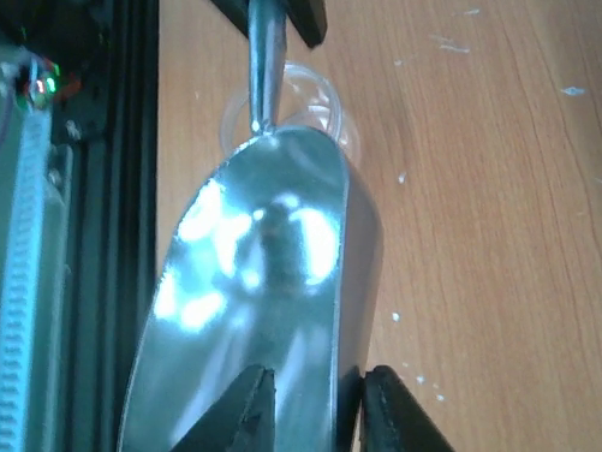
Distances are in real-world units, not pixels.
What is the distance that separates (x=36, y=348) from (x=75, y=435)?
0.09 meters

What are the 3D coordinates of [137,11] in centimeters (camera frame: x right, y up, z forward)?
(-16.4, 21.6, 47.6)

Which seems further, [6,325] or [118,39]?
[118,39]

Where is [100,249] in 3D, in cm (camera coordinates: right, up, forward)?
(-17.5, -2.0, 41.7)

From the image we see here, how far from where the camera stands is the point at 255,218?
13.1 cm

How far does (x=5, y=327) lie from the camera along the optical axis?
43.5cm

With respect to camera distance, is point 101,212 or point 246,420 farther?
point 101,212

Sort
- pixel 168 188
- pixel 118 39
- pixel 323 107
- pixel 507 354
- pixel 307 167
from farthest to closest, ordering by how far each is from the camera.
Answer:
pixel 118 39, pixel 168 188, pixel 323 107, pixel 507 354, pixel 307 167

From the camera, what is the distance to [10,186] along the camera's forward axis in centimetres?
47.9

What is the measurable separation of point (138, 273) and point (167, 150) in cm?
10.8

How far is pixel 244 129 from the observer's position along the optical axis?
1.267 feet

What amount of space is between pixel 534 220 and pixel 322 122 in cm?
16.6

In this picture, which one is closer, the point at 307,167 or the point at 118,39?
the point at 307,167

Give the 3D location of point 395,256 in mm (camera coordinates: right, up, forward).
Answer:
(64, -21, 316)

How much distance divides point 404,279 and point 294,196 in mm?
204

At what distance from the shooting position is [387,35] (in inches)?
14.15

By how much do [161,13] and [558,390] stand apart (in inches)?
17.91

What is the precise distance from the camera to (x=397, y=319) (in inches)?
12.02

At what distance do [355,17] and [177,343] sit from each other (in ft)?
1.07

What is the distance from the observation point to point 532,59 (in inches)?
12.32

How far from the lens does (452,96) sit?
1.076 ft

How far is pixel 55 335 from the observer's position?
41.0cm

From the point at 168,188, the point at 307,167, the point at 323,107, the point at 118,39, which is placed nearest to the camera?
the point at 307,167
